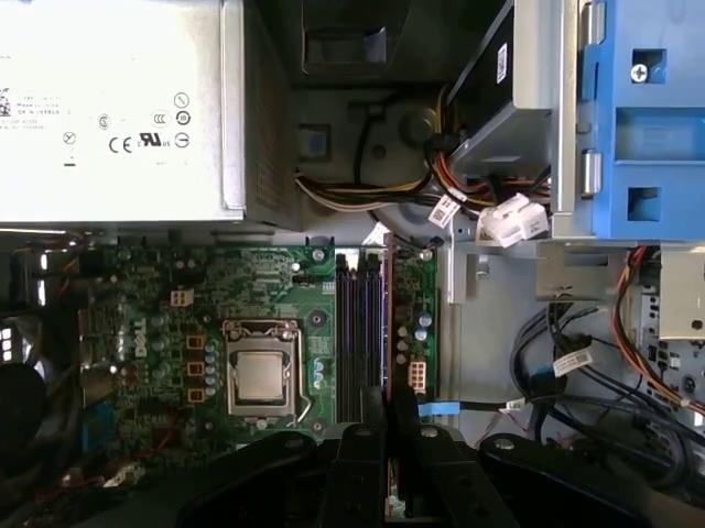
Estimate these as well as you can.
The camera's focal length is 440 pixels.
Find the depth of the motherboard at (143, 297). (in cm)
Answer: 29.6 cm
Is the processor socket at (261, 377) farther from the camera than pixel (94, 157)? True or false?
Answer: True
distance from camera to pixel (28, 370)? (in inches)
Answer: 8.3 in
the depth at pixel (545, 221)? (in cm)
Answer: 17.3 cm
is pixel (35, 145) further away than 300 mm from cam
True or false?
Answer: False
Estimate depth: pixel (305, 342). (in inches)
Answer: 11.7 in
